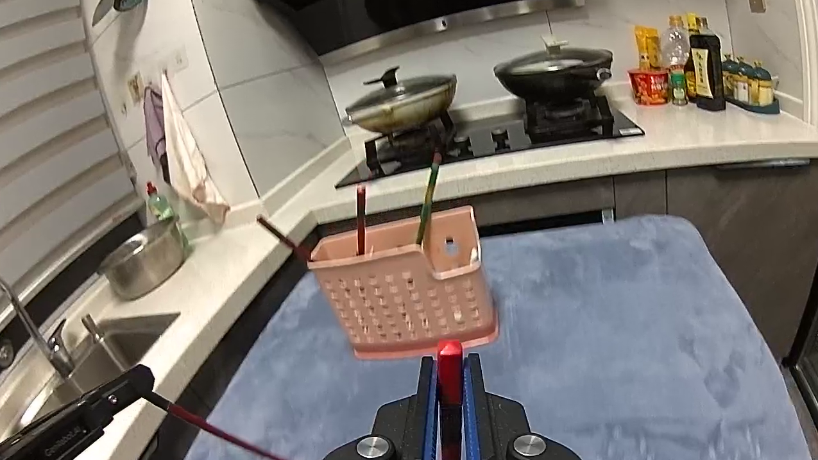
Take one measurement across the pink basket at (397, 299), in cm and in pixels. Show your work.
True size ≈ 16.0 cm
Edges: (388, 223), (417, 355)
Size in the image = √((417 − 388)² + (355 − 223)²) = 135 px
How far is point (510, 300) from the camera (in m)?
0.51
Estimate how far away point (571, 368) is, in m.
0.39
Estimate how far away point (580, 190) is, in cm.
77.8
